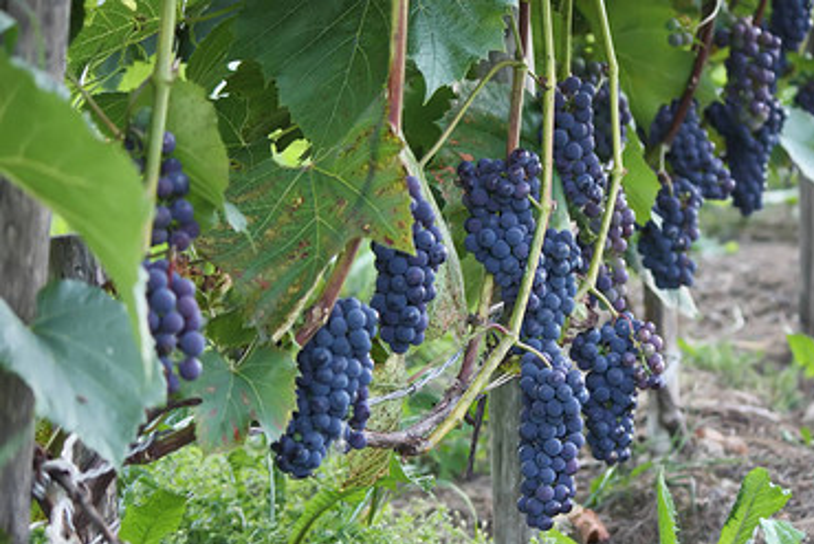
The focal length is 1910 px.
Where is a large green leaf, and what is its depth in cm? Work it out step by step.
Pixel: (311, 221)
Edges: (234, 287), (399, 144)
Apparent size = sqrt((399 - 234)^2 + (287 - 144)^2) = 218 px
Real size ≈ 16.2 cm
Distance = focal length * real size / apparent size = 1910 * 16.2 / 218 = 141.9 cm
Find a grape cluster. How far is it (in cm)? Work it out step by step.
Pixel: (548, 434)
Edges: (544, 529), (551, 342)
Apparent size = sqrt((551 - 544)^2 + (529 - 342)^2) = 187 px
Real size ≈ 15.0 cm
Distance = focal length * real size / apparent size = 1910 * 15.0 / 187 = 153.2 cm
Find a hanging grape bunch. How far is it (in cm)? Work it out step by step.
Pixel: (331, 390)
Edges: (300, 476), (361, 302)
Apparent size = sqrt((361 - 300)^2 + (476 - 302)^2) = 184 px
Real size ≈ 13.4 cm
Distance = focal length * real size / apparent size = 1910 * 13.4 / 184 = 139.1 cm
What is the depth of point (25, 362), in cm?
115.0
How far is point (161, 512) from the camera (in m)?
1.626
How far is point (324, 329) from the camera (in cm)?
138.4
